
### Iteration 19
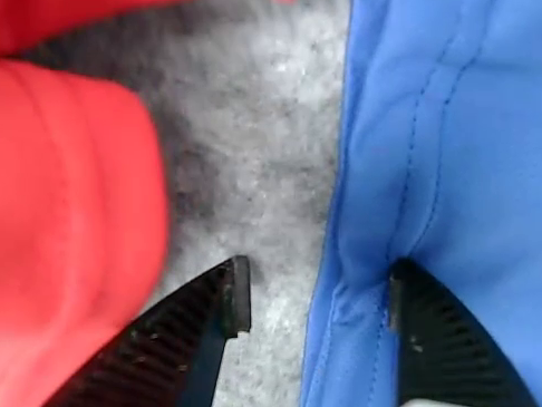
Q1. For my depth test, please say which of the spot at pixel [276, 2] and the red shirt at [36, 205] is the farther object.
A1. The spot at pixel [276, 2].

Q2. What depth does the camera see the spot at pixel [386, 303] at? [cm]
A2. About 12.1 centimetres.


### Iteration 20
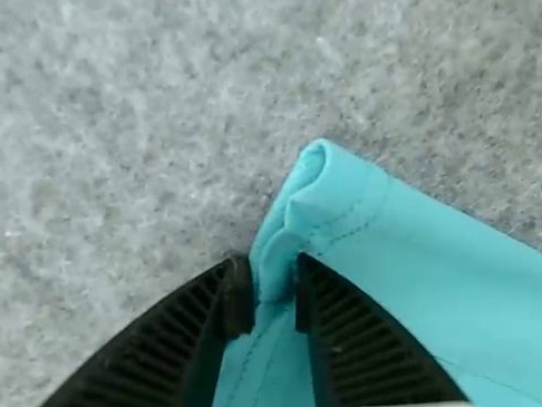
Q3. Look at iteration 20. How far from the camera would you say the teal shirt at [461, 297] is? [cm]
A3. About 13.3 centimetres.

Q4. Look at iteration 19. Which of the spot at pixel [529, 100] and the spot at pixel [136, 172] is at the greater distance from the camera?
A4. The spot at pixel [529, 100].

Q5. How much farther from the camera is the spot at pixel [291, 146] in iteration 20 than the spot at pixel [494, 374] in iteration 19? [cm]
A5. 2.7 centimetres.

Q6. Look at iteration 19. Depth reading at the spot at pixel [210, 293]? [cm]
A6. About 11.0 centimetres.

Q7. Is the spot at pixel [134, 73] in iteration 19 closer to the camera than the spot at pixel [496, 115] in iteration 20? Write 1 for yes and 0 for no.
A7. 1

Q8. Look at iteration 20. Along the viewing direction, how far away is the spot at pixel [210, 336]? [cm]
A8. About 10.7 centimetres.

